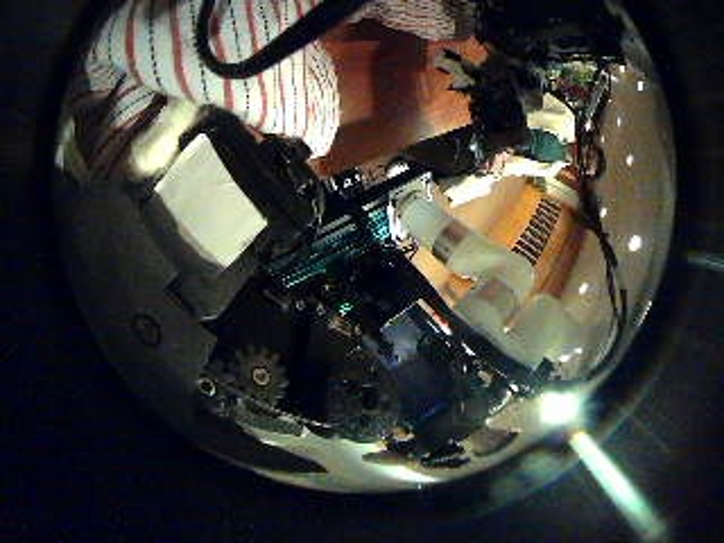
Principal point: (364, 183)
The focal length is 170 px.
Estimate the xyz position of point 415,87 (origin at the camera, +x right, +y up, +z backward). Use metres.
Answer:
(0.075, 0.142, -0.227)

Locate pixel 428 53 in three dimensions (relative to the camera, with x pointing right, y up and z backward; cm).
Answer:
(9.8, 19.8, -21.1)

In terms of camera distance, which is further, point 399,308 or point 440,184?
point 440,184

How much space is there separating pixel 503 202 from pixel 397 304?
4.734 m

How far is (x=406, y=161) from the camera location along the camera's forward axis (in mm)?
1112

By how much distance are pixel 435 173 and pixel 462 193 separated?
0.565ft

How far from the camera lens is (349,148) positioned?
222mm

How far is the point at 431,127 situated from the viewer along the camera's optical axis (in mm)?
277

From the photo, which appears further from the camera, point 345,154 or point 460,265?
point 460,265

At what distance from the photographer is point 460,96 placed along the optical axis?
28.0cm

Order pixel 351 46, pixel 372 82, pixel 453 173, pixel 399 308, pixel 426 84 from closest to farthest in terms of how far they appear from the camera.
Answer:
pixel 351 46 → pixel 372 82 → pixel 426 84 → pixel 399 308 → pixel 453 173

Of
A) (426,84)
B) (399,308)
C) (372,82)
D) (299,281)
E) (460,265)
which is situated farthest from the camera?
(299,281)

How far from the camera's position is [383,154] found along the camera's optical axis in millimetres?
253

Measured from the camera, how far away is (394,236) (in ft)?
1.431

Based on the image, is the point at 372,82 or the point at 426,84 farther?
the point at 426,84

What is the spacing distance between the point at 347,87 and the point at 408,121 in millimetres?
109

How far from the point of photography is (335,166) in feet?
0.731

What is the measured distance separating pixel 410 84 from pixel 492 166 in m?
0.678

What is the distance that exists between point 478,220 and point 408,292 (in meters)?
3.425

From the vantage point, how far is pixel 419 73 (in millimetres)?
220

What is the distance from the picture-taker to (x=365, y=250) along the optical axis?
0.418m

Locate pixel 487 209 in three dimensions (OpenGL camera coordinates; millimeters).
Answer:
(2522, -535, -3020)

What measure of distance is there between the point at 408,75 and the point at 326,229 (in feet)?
1.001
